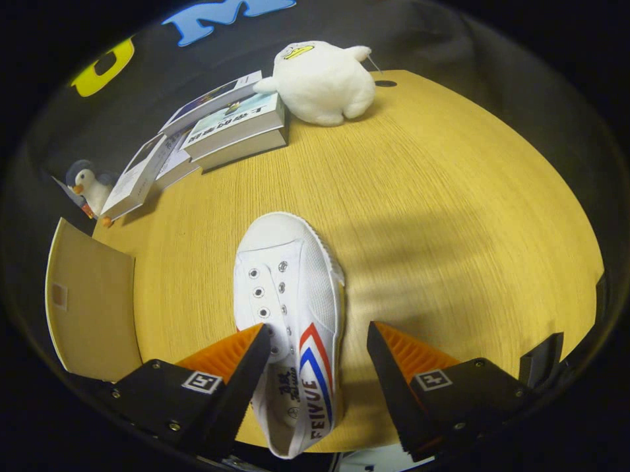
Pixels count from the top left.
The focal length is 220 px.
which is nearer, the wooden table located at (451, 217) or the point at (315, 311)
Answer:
The point at (315, 311).
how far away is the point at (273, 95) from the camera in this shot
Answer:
Around 27.5cm.
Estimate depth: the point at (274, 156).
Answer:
Around 29.8cm.
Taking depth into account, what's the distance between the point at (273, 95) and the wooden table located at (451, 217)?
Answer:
Around 32.6cm.
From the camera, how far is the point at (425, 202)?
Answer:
Around 20.5cm.
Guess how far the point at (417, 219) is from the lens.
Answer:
Around 20.1cm.
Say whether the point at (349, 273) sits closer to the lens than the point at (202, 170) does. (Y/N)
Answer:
Y.
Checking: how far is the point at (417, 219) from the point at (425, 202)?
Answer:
Around 2.5cm.
